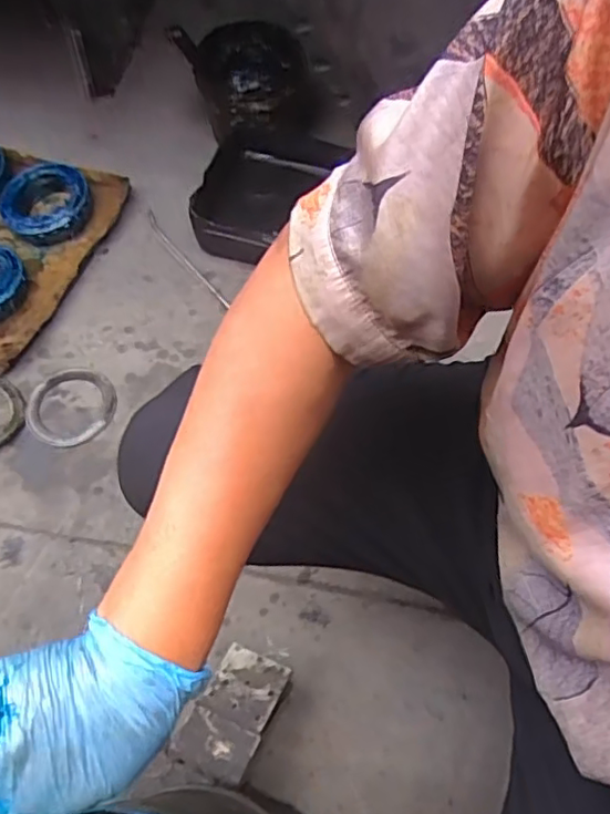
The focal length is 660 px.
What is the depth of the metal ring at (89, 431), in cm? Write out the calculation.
Edge pixels: (26, 408), (117, 408)
True size ≈ 12.7 cm
Size in pixels = 117 − 26 = 91 px
Depth = focal length × true size ÷ size in pixels = 660 × 12.7 ÷ 91 = 92.1 cm
